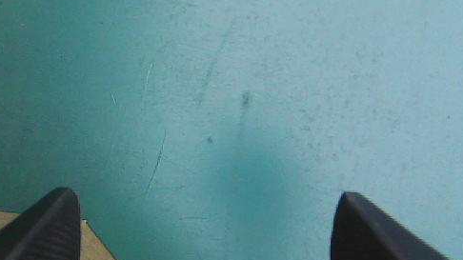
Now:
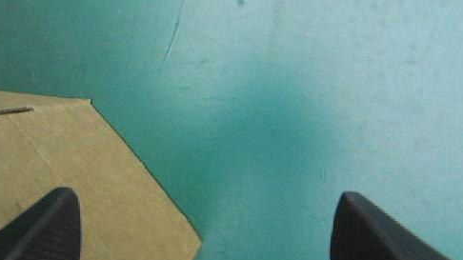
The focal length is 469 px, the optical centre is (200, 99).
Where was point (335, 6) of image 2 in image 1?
[282, 144]
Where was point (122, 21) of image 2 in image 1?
[115, 154]
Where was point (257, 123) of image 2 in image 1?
[224, 238]
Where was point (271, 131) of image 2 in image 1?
[235, 245]
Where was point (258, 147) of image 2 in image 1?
[226, 258]
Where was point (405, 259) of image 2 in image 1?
on the gripper
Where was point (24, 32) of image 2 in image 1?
[33, 163]
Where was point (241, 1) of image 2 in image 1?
[210, 139]
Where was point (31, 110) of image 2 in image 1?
hidden
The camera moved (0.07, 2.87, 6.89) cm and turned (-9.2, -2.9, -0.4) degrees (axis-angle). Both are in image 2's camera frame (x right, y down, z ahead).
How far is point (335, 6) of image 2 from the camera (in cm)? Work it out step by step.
In image 1: (282, 144)
Lens distortion: small
Corrected for the turn = (282, 144) rotated by (9.2, 2.9, 0.4) degrees = (306, 69)
Disparity in y = 69 − 6 = 63 px
Pixels from centre = 69 − 99 = -30 px
Depth = (focal length × move down − pixels from centre × move ahead) ÷ disparity = (469 × 2.87 − (-30) × 6.89) ÷ 63 = (1346.03 − (-206.7)) ÷ 63 = 1552.73 ÷ 63 = 24.6 cm
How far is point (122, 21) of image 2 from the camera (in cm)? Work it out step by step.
In image 1: (115, 154)
Lens distortion: small
Corrected for the turn = (115, 154) rotated by (9.2, 2.9, 0.4) degrees = (140, 78)
Disparity in y = 78 − 21 = 57 px
Pixels from centre = 78 − 99 = -21 px
Depth = (focal length × move down − pixels from centre × move ahead) ÷ disparity = (469 × 2.87 − (-21) × 6.89) ÷ 57 = (1346.03 − (-144.69)) ÷ 57 = 1490.72 ÷ 57 = 26.2 cm
